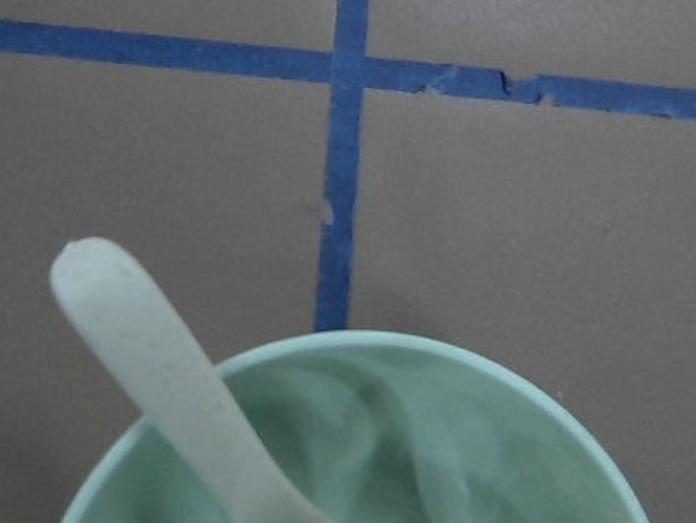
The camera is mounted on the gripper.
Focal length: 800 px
[request] how far away is the bowl at pixel (436, 423) from the camera in this shot
Report lengths in cm.
[reply] 20.0 cm
[request] Can you tell how far the spoon at pixel (194, 423) is from the camera? Report lengths in cm.
[reply] 17.0 cm
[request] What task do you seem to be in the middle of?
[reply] Possibly stirring or scooping
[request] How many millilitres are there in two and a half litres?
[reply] There are 2,500 millilitres in two and a half litres.
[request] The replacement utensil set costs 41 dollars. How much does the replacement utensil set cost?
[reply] The replacement utensil set costs 41 dollars.
[request] Which is further into the scene, the spot at pixel (306, 397) or the spot at pixel (254, 157)?
[reply] the spot at pixel (254, 157)
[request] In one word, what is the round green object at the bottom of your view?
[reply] Bowl
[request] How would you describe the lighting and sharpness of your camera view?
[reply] Dim and slightly blurry
[request] Need depth of the spot at pixel (99, 73) from the camera. Report lengths in cm.
[reply] 22.7 cm
